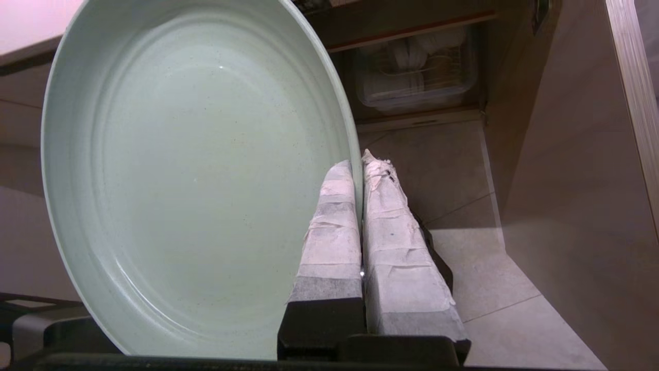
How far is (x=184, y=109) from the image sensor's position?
0.614ft

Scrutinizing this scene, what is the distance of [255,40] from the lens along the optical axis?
165 millimetres

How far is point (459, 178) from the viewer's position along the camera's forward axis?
3.506 feet

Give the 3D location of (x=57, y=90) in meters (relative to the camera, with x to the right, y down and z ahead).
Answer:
(-0.156, -0.055, 0.184)

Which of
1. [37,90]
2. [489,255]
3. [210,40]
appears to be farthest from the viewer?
[489,255]

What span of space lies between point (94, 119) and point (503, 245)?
108.9cm

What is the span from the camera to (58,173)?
0.656ft

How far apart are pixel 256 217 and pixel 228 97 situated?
6.7cm

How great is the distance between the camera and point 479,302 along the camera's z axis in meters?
1.05

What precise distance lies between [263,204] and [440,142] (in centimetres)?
100.2

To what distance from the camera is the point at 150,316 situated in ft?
0.67

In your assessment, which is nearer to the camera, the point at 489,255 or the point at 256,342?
the point at 256,342

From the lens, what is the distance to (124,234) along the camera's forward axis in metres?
0.21

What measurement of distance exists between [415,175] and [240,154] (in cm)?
99.3

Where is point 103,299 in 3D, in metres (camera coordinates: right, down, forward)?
(-0.142, 0.069, 0.202)

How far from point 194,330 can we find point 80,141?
0.446ft

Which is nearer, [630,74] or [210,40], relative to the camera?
[210,40]

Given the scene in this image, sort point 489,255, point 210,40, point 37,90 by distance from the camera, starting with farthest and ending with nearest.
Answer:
point 489,255 → point 37,90 → point 210,40

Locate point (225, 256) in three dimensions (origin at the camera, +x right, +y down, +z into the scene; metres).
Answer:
(-0.063, 0.040, 0.193)

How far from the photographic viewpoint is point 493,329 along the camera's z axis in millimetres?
1040

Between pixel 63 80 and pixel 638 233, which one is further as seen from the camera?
pixel 638 233

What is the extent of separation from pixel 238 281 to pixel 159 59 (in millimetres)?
134

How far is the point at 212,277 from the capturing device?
0.648 feet
